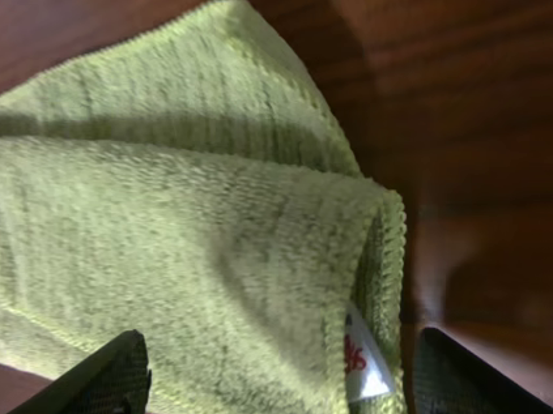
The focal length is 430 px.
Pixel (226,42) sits 4.3 in from the camera.
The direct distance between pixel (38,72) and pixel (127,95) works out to 2.2 in.
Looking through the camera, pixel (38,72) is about 6.7 in away.
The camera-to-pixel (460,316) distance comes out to 4.0 in.
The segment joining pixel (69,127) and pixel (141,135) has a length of 1.4 in.
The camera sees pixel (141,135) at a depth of 5.6 in.
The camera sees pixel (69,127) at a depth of 6.2 in.
